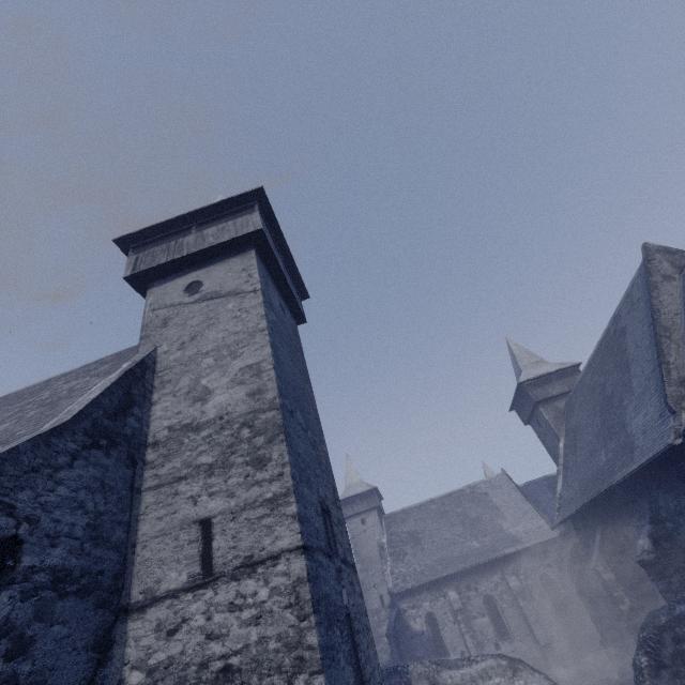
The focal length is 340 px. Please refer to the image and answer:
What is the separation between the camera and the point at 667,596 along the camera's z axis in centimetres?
1065

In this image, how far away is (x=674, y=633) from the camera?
804cm

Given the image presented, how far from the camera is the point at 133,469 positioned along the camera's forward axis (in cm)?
564

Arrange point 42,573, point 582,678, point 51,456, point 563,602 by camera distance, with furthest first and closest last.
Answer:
point 563,602
point 582,678
point 51,456
point 42,573

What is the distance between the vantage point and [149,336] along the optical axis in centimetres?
791

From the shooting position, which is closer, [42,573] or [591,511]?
[42,573]

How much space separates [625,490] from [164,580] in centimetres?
1527

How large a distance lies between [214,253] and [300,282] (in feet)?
12.4

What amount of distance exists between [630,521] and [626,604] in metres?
3.65

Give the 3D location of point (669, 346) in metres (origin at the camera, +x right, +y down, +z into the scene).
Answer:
(10.11, 0.12, 10.59)

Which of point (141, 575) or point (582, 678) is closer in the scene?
point (141, 575)

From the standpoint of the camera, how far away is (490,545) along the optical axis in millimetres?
26547

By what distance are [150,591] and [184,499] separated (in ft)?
3.87

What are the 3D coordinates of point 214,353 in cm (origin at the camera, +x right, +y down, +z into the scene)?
(-264, 23, 707)

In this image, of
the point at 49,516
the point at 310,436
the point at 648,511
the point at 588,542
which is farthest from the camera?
the point at 588,542

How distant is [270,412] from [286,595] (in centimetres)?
260

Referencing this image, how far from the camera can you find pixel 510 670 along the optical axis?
9.34 m

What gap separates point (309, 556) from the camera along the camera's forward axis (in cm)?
473

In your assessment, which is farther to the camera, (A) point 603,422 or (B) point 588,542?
(B) point 588,542

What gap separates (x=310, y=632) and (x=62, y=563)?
3035 mm

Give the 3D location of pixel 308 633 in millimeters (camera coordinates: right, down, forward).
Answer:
(-396, 3410, 4020)

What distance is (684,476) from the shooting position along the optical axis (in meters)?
9.73

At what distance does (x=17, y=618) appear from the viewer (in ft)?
11.3
